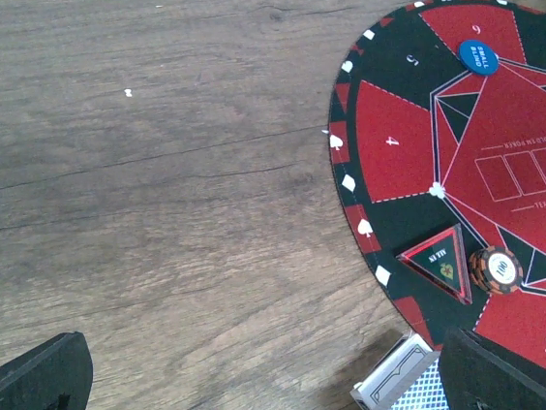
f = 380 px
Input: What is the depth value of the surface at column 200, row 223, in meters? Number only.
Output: 0.295
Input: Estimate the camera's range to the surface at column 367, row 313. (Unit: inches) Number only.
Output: 11.7
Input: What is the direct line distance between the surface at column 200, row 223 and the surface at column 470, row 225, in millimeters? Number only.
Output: 242
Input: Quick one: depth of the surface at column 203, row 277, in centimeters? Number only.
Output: 28.0
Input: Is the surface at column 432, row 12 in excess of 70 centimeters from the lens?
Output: No
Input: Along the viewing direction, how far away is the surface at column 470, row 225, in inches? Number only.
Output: 13.7
